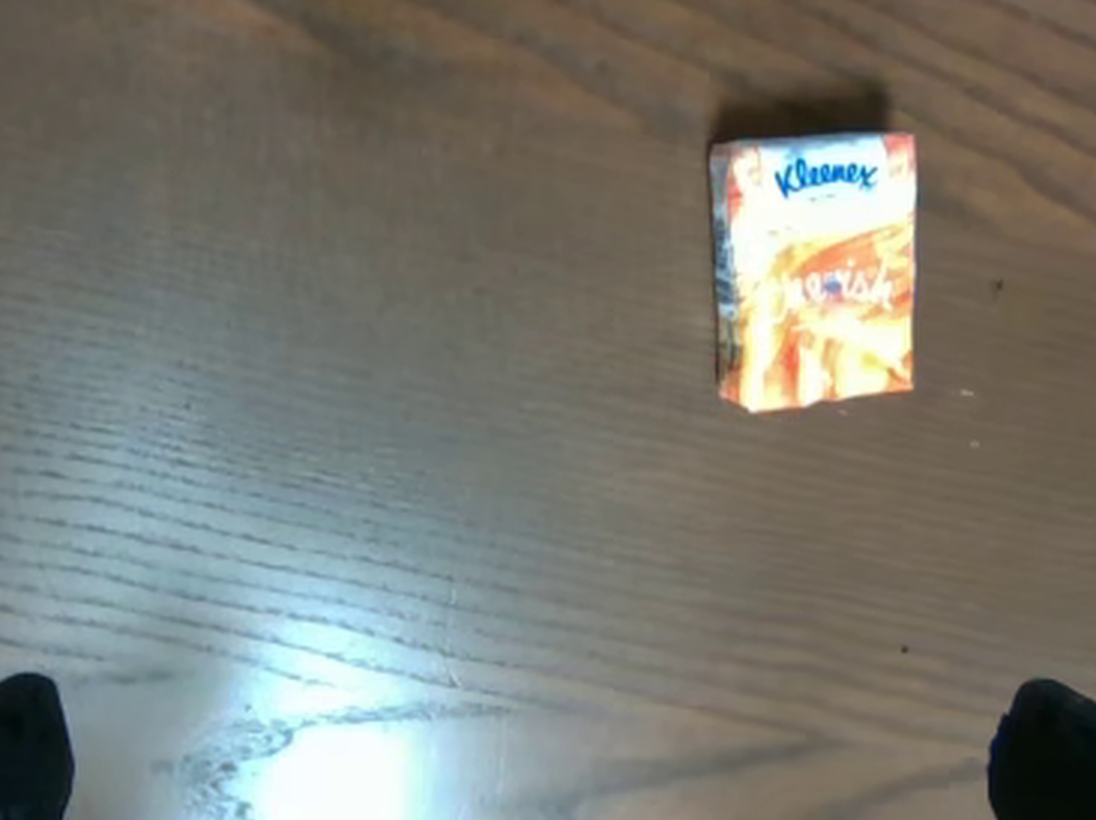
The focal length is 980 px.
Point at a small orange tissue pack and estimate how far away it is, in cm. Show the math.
Pixel: (813, 196)
Edges: (811, 139), (823, 399)
Apparent span = √((823 - 811)² + (399 - 139)²) = 260 px
Actual span ≈ 7.2 cm
Depth = focal length × actual span / apparent span = 980 × 7.2 / 260 = 27.1 cm
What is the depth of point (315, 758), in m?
0.301
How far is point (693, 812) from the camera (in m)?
0.334
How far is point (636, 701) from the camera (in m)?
0.319
